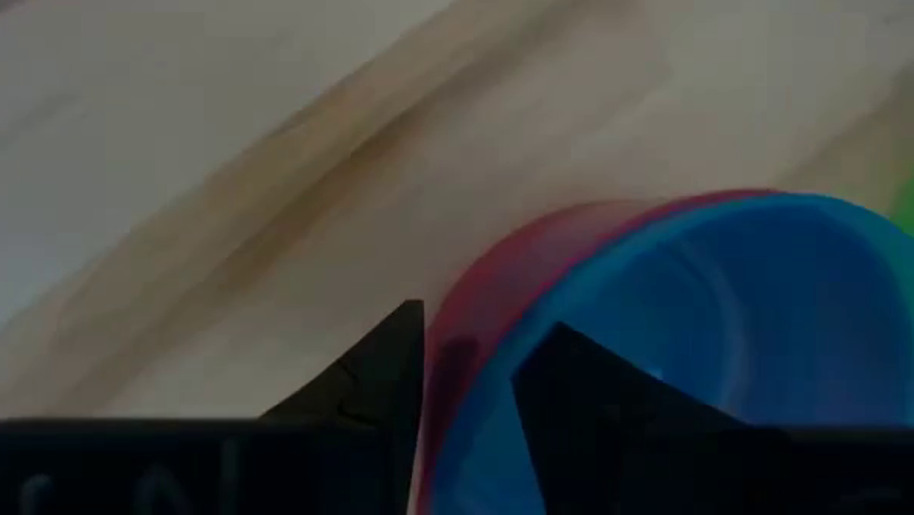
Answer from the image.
What is the remaining forward travel for the fingers to reach the blue bowl at <731, 316>? roughly 0.028 m
How far sideways must you move the gripper to be aligned with the blue bowl at <731, 316>? right by 0.076 m
